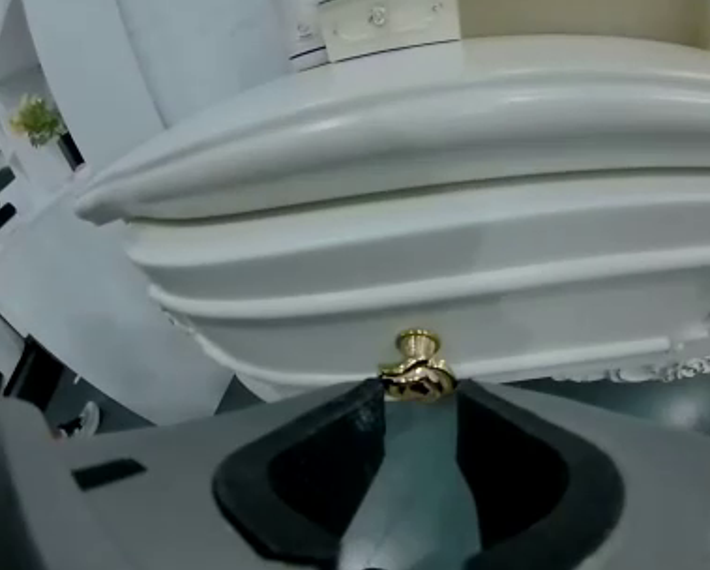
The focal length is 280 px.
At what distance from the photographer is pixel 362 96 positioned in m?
0.083

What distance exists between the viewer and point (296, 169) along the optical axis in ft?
0.324

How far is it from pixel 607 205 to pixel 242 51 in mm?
683

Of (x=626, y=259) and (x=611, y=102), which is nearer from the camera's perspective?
(x=611, y=102)

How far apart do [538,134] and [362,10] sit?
0.323 m

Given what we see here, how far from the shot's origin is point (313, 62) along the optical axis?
1.187 ft

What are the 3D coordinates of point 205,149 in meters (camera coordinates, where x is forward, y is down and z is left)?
(0.108, -0.055, 0.066)

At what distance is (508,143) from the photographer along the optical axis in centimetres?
7.3

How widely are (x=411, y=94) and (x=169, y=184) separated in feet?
0.370

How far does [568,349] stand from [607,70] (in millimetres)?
123

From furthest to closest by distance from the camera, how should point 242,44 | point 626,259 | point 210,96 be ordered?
point 210,96 → point 242,44 → point 626,259

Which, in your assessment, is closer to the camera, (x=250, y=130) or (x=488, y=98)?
(x=488, y=98)

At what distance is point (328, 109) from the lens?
8.7 cm

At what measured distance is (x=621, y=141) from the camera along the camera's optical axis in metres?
0.060

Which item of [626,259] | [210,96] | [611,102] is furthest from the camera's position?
[210,96]

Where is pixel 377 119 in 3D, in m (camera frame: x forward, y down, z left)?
(0.081, -0.053, -0.006)

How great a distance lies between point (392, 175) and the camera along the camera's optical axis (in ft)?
0.302

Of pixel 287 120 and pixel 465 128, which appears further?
pixel 287 120

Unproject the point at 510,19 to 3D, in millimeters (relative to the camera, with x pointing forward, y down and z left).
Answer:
(222, -333, -180)

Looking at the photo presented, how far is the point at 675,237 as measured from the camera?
67 millimetres

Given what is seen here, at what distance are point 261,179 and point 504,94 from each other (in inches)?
3.63

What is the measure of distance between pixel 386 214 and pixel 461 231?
0.027 metres

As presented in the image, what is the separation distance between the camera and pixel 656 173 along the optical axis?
0.064 m
